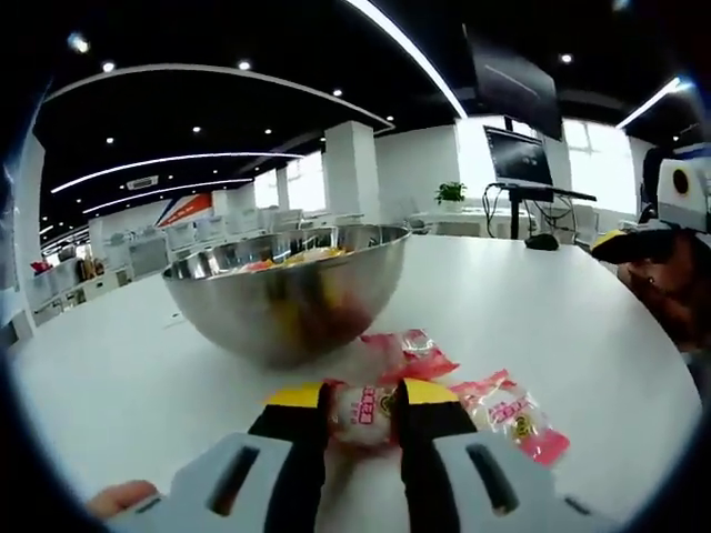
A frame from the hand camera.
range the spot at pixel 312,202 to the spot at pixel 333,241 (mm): 5516
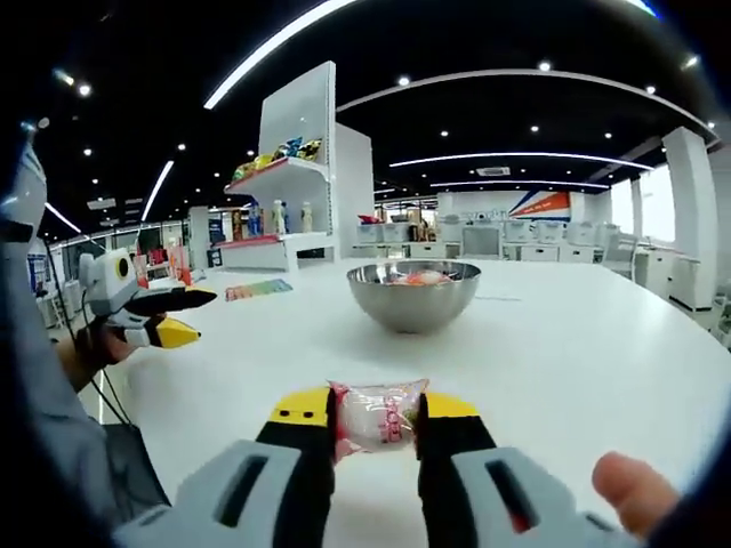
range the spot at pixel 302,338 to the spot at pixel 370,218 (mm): 2711
